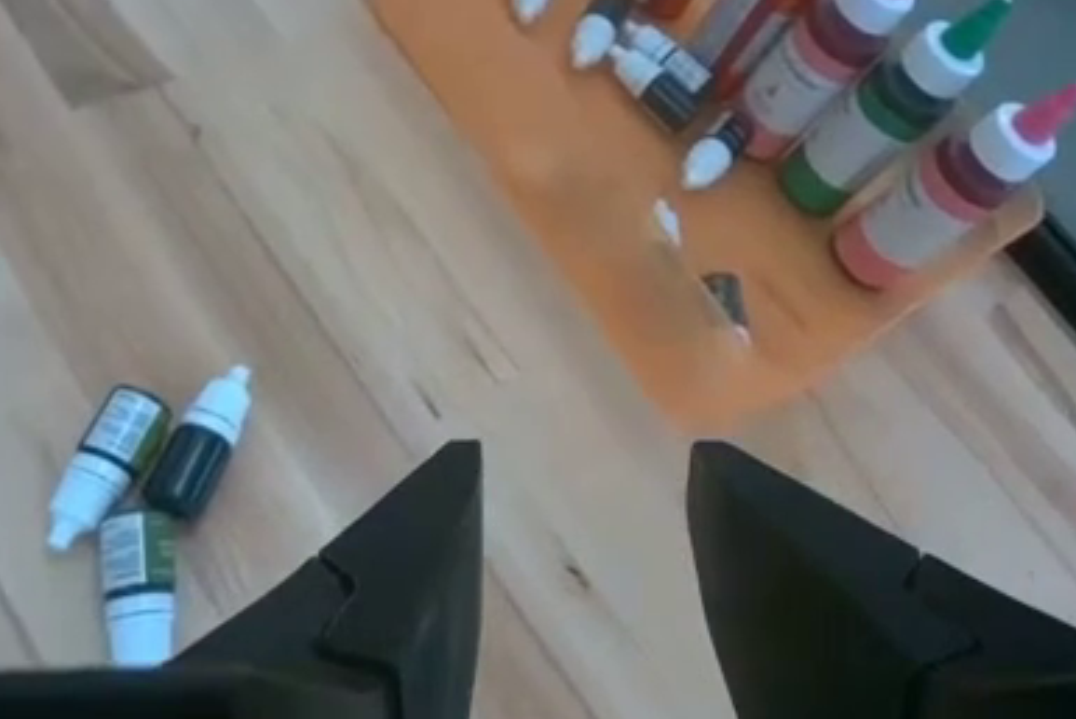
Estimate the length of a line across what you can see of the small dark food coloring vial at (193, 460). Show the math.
Real size ≈ 4.9 cm
Edges: (167, 512), (240, 367)
Size in pixels = √((240 - 167)² + (512 - 367)²) = 162 px
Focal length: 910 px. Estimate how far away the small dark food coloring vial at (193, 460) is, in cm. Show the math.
Distance = focal length · real size / size in pixels = 910 · 4.9 / 162 = 27.5 cm
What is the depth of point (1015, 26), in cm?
218.6
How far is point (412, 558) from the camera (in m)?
0.075
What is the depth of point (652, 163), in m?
0.400
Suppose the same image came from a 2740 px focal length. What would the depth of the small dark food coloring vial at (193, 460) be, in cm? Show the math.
Distance = focal length · real size / size in pixels = 2740 · 4.9 / 162 = 82.9 cm
